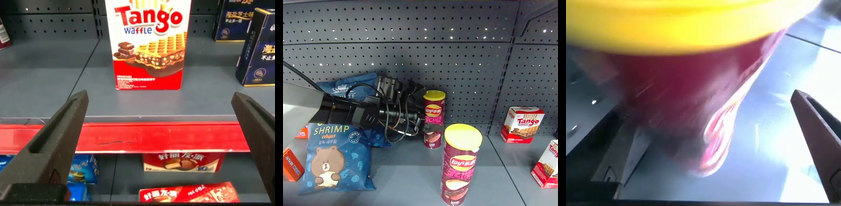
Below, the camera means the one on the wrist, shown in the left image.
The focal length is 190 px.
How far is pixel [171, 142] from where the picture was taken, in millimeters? Roughly 232 mm from the viewpoint.
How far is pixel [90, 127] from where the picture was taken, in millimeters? Roughly 233 mm from the viewpoint.
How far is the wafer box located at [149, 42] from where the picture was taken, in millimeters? Roughly 233 mm from the viewpoint.
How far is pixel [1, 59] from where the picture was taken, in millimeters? Roughly 390 mm from the viewpoint.
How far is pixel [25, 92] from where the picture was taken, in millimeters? Roughly 290 mm from the viewpoint.
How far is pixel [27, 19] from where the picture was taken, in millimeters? Roughly 489 mm from the viewpoint.
